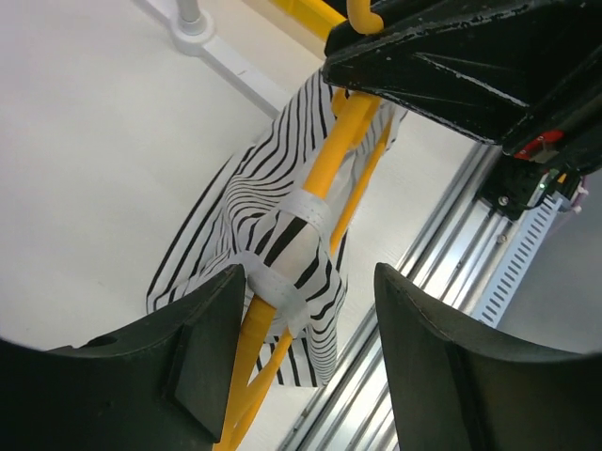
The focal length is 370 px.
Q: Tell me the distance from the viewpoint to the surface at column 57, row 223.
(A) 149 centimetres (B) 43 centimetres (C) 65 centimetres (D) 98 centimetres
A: (B) 43 centimetres
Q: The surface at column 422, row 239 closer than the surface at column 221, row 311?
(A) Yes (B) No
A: (B) No
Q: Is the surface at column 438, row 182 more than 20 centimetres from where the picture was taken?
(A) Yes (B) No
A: (A) Yes
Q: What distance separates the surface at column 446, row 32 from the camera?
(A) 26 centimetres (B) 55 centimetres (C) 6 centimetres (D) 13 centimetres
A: (D) 13 centimetres
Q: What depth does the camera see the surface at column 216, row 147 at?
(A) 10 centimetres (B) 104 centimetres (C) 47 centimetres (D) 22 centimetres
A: (C) 47 centimetres
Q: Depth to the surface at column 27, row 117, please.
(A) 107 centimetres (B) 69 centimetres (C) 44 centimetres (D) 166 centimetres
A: (C) 44 centimetres
